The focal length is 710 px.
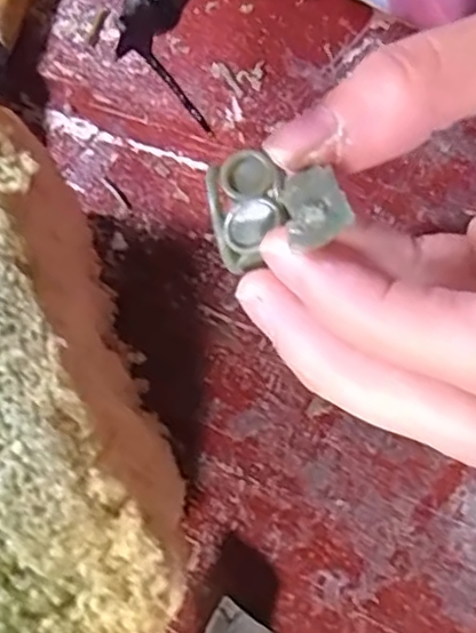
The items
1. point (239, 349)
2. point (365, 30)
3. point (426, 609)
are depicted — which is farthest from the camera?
point (365, 30)

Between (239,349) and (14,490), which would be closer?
(14,490)

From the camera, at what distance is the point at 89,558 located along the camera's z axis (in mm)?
107

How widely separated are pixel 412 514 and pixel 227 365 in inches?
1.96

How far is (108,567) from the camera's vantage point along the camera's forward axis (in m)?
0.107

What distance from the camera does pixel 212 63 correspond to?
188 millimetres

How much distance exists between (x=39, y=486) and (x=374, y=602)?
73 mm

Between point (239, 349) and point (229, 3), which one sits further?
point (229, 3)

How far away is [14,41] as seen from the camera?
0.631 feet

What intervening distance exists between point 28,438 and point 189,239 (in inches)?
3.00

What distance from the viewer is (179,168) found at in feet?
0.587

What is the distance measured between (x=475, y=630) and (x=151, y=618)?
2.72 inches

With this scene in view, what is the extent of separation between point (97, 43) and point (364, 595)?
0.154 metres

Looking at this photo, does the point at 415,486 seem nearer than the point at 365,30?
Yes

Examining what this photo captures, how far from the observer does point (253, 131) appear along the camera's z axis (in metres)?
0.180

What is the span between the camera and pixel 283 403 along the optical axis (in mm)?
158

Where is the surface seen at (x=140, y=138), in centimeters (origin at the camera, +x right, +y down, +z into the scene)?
(-2.6, -4.7, 18.3)

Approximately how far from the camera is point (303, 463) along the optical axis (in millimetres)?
153

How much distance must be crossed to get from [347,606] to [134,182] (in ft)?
0.354

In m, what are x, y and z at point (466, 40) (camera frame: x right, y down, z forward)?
(0.037, -0.045, 0.110)

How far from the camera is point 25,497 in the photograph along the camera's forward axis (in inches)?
4.23

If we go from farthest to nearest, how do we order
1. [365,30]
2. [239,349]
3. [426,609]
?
[365,30]
[239,349]
[426,609]

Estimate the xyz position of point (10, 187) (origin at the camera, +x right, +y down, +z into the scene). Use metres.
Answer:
(-0.037, -0.021, 0.117)
